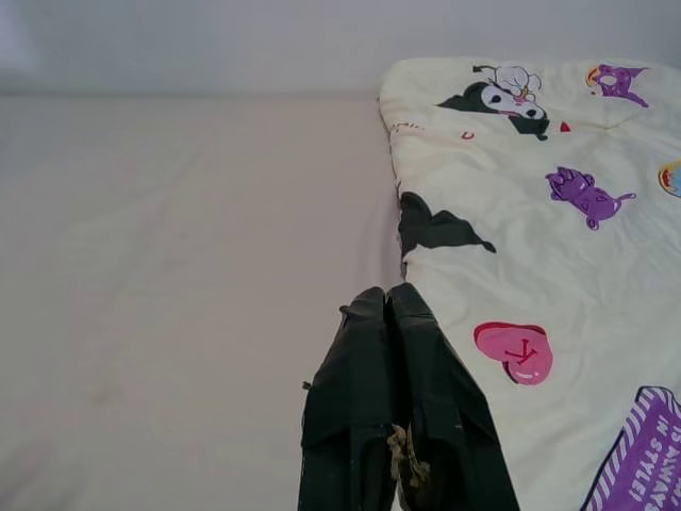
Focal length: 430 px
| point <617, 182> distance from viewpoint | 59.7 cm. |
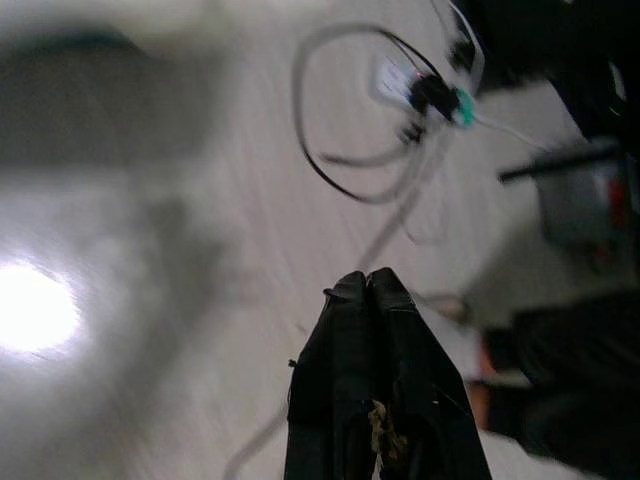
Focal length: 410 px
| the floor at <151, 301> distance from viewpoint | 42.0 cm. |
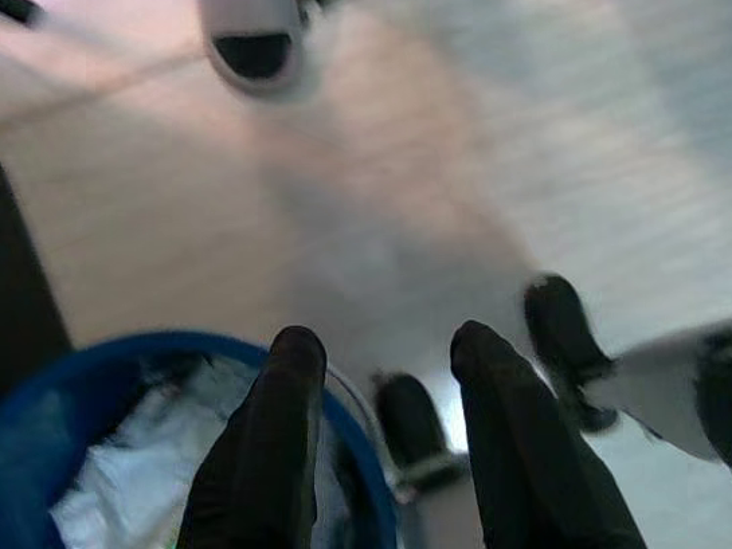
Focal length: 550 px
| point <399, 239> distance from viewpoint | 63.9 cm. |
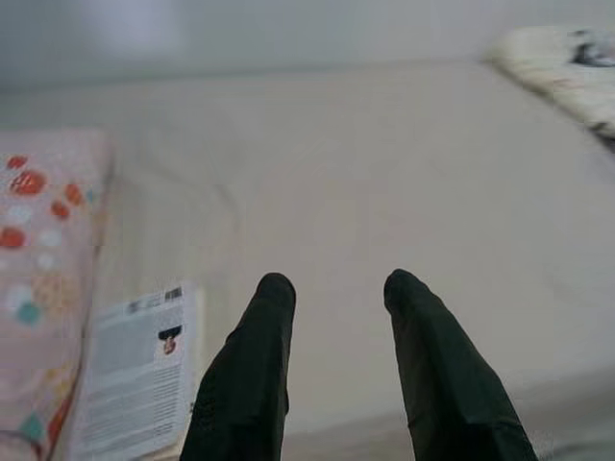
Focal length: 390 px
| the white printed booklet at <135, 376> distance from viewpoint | 40.1 cm. |
